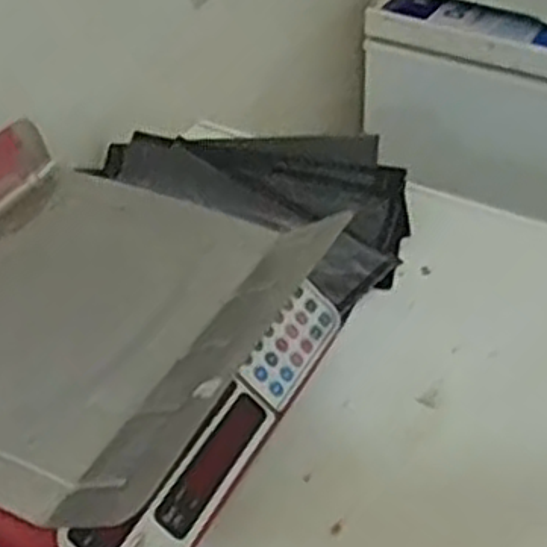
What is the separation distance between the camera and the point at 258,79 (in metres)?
1.360

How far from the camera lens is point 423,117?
5.462ft

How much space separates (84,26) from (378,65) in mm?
648

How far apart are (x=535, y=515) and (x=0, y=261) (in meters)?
0.512

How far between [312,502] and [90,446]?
0.617 ft

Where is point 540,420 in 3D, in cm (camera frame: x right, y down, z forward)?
(22.7, 12.5, 83.5)

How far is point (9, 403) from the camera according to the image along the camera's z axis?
0.740 metres

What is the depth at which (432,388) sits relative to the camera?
0.843 m

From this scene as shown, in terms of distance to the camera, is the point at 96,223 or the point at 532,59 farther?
the point at 532,59

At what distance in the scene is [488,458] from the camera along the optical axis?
0.824 meters

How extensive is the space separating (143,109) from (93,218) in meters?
0.293

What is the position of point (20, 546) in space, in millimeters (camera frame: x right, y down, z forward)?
(-169, 183, 666)

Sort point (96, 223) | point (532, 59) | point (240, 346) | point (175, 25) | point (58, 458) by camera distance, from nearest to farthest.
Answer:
point (58, 458)
point (240, 346)
point (96, 223)
point (175, 25)
point (532, 59)

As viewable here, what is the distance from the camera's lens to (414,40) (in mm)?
1523

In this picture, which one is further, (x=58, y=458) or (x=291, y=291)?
(x=291, y=291)

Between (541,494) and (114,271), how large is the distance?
418mm

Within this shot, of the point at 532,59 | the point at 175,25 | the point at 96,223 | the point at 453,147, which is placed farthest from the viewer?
the point at 453,147

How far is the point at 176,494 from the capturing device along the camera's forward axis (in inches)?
28.36

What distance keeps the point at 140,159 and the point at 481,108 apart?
65.6cm

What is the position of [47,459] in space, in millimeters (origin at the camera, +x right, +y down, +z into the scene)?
(-156, 129, 689)

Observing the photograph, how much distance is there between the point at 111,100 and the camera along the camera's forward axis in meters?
1.153

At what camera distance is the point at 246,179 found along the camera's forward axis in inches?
44.81
